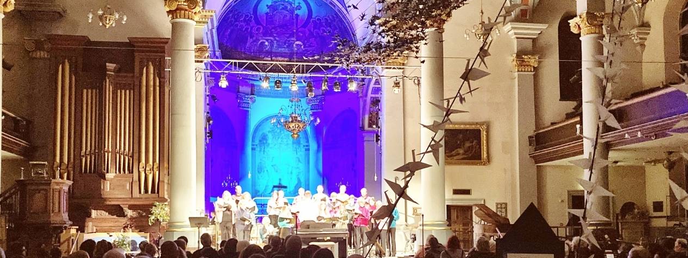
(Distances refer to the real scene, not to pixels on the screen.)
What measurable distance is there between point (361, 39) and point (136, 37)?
7.67 m

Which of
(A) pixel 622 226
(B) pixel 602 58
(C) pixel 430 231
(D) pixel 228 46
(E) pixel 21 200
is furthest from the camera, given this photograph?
(D) pixel 228 46

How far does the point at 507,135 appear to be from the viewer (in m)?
22.4

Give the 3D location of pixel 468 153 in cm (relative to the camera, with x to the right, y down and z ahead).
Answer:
(342, 68, 2199)

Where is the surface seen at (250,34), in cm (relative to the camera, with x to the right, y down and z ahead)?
(-385, -388, 3272)

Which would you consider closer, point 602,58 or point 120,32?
point 602,58

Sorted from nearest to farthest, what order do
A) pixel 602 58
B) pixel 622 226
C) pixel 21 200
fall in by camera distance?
pixel 602 58 < pixel 21 200 < pixel 622 226

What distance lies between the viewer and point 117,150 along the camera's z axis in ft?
62.8

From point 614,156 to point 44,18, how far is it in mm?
14229

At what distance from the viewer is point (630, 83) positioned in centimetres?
2101

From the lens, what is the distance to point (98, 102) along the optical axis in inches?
761

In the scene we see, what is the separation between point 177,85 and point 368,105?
15.6m

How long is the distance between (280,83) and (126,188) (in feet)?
18.9

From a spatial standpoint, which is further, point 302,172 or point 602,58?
point 302,172

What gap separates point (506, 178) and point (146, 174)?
976cm

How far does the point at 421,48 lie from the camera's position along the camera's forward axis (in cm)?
1892

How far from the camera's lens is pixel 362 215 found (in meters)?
20.3

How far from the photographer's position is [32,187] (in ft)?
48.5

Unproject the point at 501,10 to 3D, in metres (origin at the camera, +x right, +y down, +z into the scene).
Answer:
(0.31, -0.23, 1.59)

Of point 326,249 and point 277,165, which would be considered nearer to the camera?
point 326,249

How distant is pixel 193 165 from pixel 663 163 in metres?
11.3

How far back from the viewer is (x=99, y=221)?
18.6 m

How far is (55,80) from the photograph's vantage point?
19.0 metres
